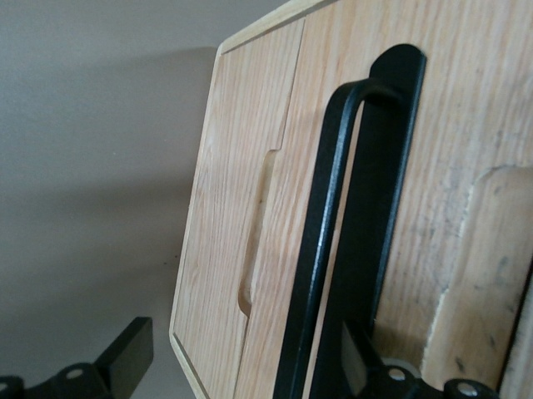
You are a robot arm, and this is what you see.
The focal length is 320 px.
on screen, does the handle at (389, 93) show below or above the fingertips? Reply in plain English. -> The handle at (389, 93) appears above the fingertips in the 2D image.
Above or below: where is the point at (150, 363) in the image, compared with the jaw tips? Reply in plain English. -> In the image, the point at (150, 363) is below the jaw tips.
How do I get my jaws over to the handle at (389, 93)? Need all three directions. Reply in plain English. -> Shift 2.5 inches to the right, 4.0 inches up and 0.5 inches back.
